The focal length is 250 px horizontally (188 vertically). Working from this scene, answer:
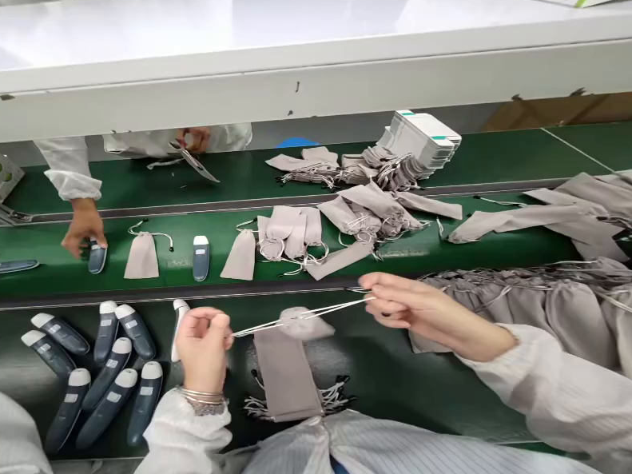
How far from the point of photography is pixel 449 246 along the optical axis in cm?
76.1

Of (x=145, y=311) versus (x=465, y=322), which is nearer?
(x=465, y=322)

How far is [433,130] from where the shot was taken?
0.845 meters

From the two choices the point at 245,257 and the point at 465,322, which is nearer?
the point at 465,322

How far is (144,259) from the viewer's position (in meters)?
0.549

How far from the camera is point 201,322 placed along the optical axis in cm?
30.8

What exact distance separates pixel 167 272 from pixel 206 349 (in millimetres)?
376

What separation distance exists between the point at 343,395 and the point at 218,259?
45.5 centimetres

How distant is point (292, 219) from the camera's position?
26.48 inches

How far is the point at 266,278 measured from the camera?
23.43 inches

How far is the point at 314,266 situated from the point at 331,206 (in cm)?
23.9

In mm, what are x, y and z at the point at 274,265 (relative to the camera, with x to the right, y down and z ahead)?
(-101, 92, 611)

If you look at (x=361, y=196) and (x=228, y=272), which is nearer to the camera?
(x=228, y=272)

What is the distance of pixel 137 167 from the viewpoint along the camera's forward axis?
860 millimetres

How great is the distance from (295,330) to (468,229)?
2.018 feet

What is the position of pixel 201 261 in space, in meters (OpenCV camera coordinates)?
(-0.280, 0.078, 0.578)

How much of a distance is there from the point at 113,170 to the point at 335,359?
3.557 feet

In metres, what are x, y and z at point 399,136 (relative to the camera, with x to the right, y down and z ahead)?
(0.249, -0.419, 0.947)

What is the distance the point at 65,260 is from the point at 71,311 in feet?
0.624

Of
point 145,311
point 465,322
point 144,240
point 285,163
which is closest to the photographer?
point 465,322

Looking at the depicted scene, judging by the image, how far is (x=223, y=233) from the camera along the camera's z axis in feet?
2.242

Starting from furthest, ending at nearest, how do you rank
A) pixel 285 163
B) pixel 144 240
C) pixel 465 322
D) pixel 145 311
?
pixel 285 163, pixel 144 240, pixel 145 311, pixel 465 322

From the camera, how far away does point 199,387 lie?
9.85 inches
